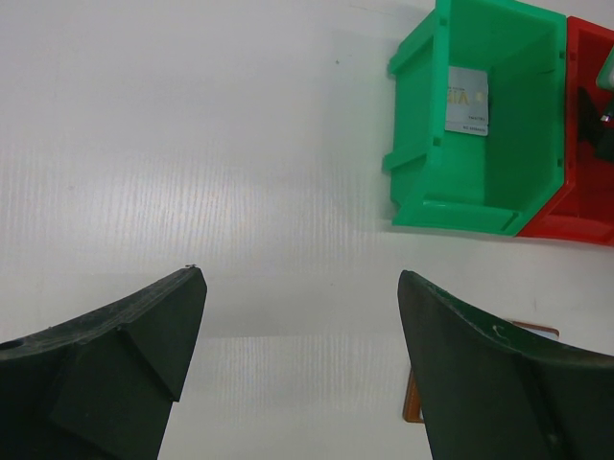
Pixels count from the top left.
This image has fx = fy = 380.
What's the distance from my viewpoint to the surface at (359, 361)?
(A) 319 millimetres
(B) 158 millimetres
A
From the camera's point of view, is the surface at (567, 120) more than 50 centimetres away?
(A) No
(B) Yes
A
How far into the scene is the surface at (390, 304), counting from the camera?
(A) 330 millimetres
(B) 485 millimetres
A
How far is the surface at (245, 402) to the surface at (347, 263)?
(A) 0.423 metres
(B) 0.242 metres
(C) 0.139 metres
C
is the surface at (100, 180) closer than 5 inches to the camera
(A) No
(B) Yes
A
